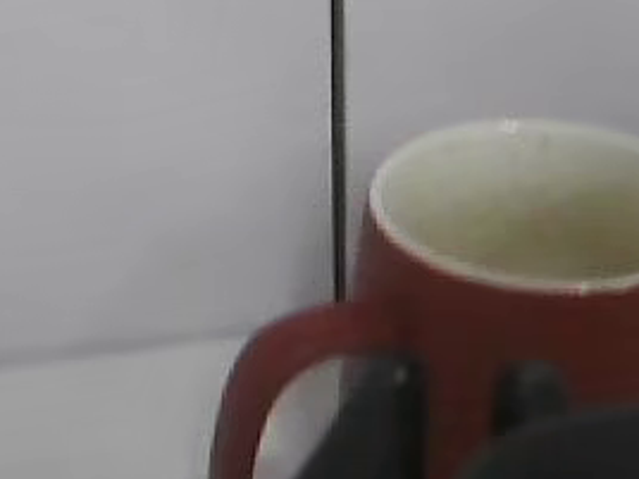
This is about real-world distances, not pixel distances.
Input: From the spot at x=463, y=132, how far is the spot at x=101, y=280? Roughly is fine.
Output: Roughly 12cm.
Input: closest to cam between the spot at x=230, y=470 and the spot at x=463, y=132?
Output: The spot at x=230, y=470.
Input: Range to the spot at x=101, y=280? Roughly is fine.
Output: Roughly 35cm.
Input: Along the camera's depth axis, how much farther is the spot at x=215, y=339 than the spot at x=258, y=401? Roughly is fine.
Output: Roughly 12cm.
